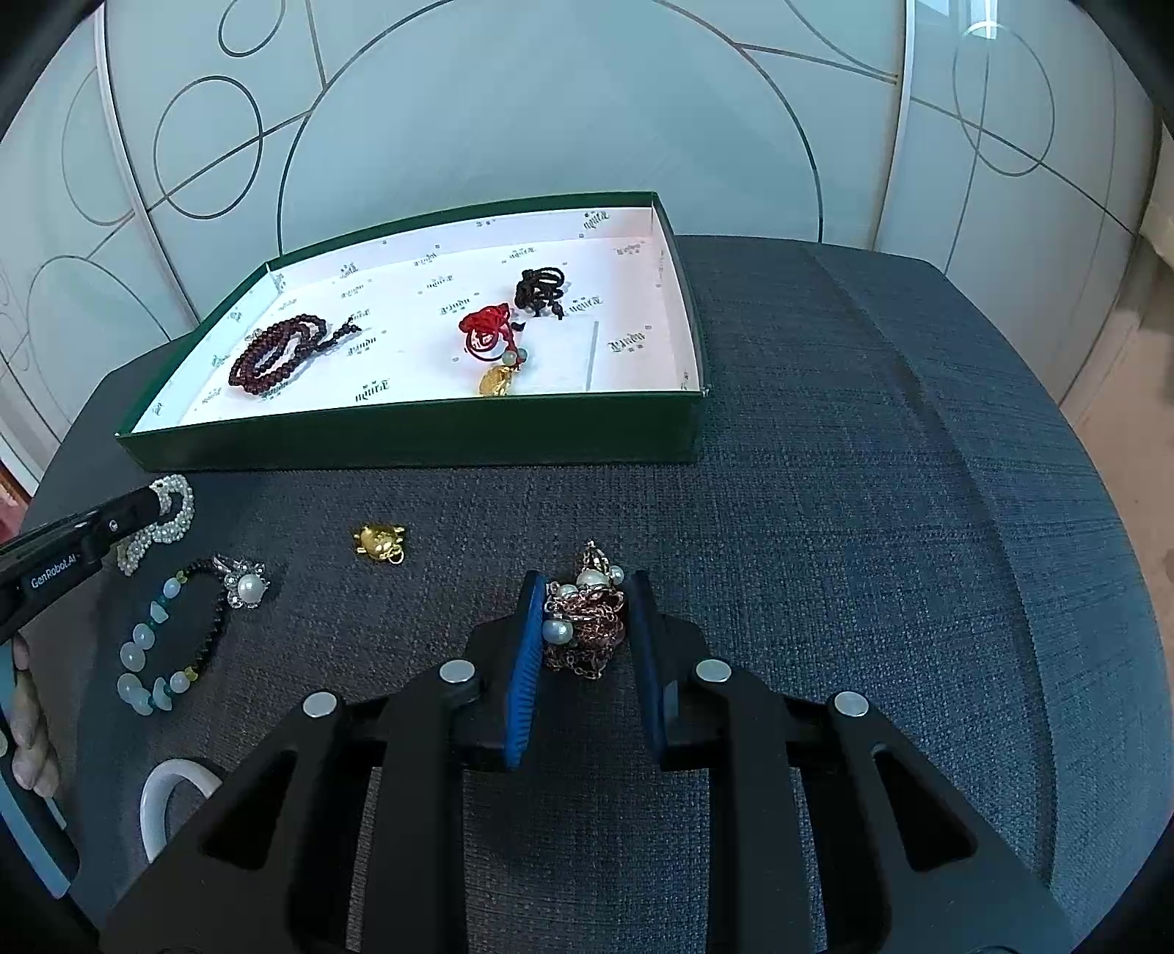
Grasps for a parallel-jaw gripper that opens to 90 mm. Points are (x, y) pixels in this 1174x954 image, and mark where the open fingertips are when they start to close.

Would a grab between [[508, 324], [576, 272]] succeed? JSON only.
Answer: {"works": false, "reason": "blocked"}

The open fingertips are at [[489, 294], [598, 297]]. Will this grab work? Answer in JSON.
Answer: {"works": true}

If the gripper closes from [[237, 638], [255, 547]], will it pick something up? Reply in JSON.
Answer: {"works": true}

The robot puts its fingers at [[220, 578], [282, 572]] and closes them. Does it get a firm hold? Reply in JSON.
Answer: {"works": true}

